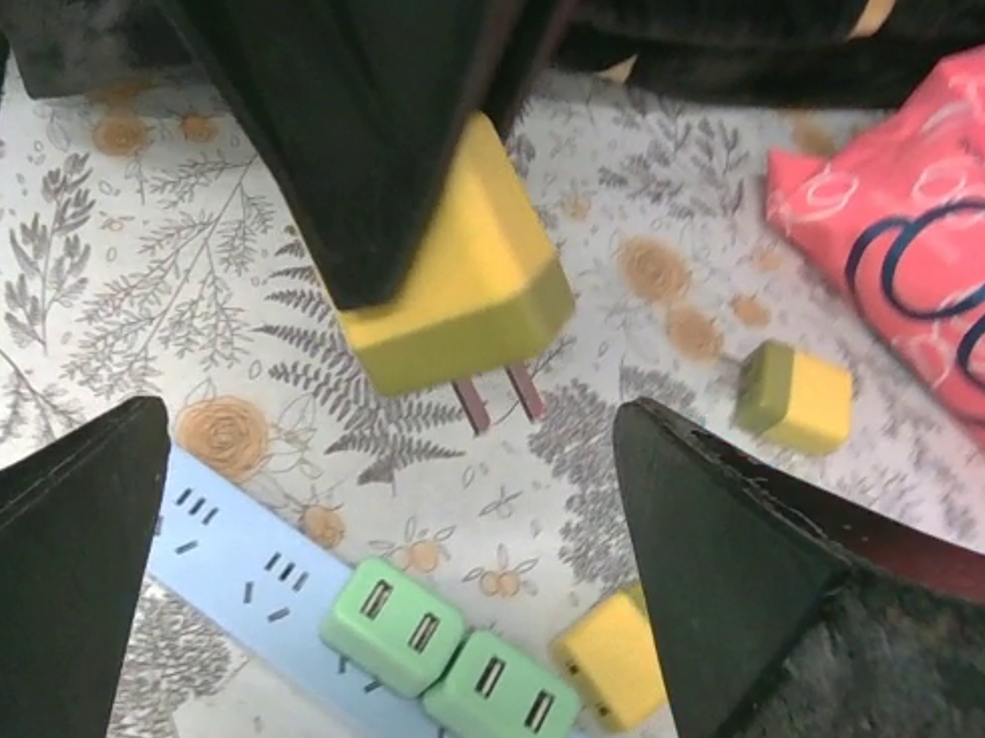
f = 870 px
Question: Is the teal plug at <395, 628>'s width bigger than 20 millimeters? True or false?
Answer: true

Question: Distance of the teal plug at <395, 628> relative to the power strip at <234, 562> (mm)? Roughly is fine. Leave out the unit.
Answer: 76

